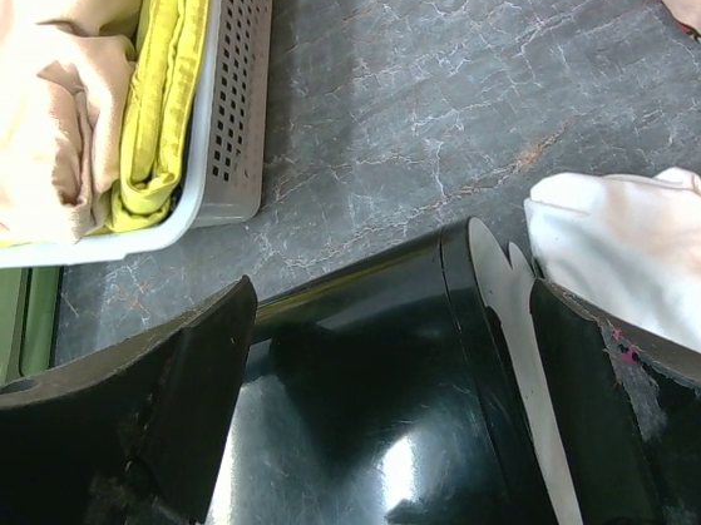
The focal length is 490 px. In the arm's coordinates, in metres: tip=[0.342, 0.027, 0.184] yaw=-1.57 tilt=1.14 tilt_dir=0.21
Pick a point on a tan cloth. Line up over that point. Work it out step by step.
Tan cloth: at (84, 58)
Spot straight below the gripper: (393, 293)
Error right in the picture ≈ -0.187 m
Error up in the picture ≈ 0.134 m
Picture right, in the arm's axes = (cos(yaw), sin(yaw)) = (cos(-1.57), sin(-1.57)) = (0.001, -1.000)
Picture up, in the arm's axes = (-sin(yaw), cos(yaw)) = (1.000, 0.001)
Move = error right × picture right + error up × picture up = -0.187 × (0.001, -1.000) + 0.134 × (1.000, 0.001) = (0.134, 0.187) m
New position = tip + move = (0.342, 0.027) + (0.134, 0.187) = (0.476, 0.214) m
Distance to move = √(0.134² + 0.187²) = 0.230 m
Already lined up (within 0.02 m)? 0.230 ≥ 0.02, so no
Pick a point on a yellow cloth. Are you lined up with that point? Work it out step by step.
Yellow cloth: at (173, 16)
Spot straight below the gripper: (393, 293)
Error right in the picture ≈ -0.167 m
Error up in the picture ≈ 0.177 m
Picture right, in the arm's axes = (cos(yaw), sin(yaw)) = (cos(-1.57), sin(-1.57)) = (0.001, -1.000)
Picture up, in the arm's axes = (-sin(yaw), cos(yaw)) = (1.000, 0.001)
Move = error right × picture right + error up × picture up = -0.167 × (0.001, -1.000) + 0.177 × (1.000, 0.001) = (0.177, 0.167) m
New position = tip + move = (0.342, 0.027) + (0.177, 0.167) = (0.519, 0.194) m
Distance to move = √(0.177² + 0.167²) = 0.243 m
Lined up (within 0.02 m)? 0.243 ≥ 0.02, so no
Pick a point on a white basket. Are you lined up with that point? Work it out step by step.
White basket: at (221, 187)
Spot straight below the gripper: (393, 293)
Error right in the picture ≈ -0.168 m
Error up in the picture ≈ 0.083 m
Picture right, in the arm's axes = (cos(yaw), sin(yaw)) = (cos(-1.57), sin(-1.57)) = (0.001, -1.000)
Picture up, in the arm's axes = (-sin(yaw), cos(yaw)) = (1.000, 0.001)
Move = error right × picture right + error up × picture up = -0.168 × (0.001, -1.000) + 0.083 × (1.000, 0.001) = (0.083, 0.168) m
New position = tip + move = (0.342, 0.027) + (0.083, 0.168) = (0.425, 0.195) m
Distance to move = √(0.083² + 0.168²) = 0.187 m
Lined up (within 0.02 m)? 0.187 ≥ 0.02, so no
